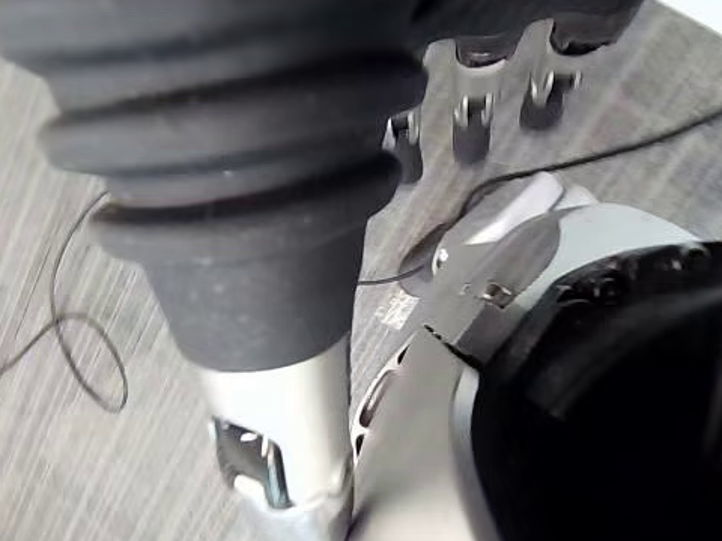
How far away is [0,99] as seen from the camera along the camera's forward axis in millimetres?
692

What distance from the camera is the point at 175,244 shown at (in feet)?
0.166

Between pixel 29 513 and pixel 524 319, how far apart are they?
3.470ft

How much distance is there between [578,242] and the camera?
0.368 feet

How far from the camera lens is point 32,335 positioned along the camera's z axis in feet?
2.464

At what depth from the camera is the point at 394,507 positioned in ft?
0.263

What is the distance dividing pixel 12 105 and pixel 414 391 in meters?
0.868

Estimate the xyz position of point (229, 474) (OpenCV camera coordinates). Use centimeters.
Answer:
(-2.1, 3.2, 7.1)

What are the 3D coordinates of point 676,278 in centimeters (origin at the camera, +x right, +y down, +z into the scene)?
(6.7, 0.2, 9.9)

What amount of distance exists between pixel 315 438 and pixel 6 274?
89.2cm

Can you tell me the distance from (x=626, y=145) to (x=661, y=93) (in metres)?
0.068

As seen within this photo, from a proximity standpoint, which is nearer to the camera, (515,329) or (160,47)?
(160,47)

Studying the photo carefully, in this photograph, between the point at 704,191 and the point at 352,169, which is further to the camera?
the point at 704,191

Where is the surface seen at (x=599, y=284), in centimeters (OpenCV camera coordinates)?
(5.3, 0.3, 10.4)

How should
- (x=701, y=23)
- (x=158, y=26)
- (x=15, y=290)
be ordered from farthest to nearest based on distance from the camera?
1. (x=15, y=290)
2. (x=701, y=23)
3. (x=158, y=26)

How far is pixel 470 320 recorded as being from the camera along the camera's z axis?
4.27 inches

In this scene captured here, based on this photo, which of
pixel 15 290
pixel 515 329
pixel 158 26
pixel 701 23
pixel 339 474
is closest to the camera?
pixel 158 26

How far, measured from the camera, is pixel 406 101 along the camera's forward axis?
6.2 centimetres

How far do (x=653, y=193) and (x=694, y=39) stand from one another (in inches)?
7.14

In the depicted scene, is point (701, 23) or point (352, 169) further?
point (701, 23)

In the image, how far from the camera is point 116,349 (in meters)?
0.735

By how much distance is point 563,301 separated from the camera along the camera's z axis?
0.339 ft

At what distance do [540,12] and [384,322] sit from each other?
590 millimetres
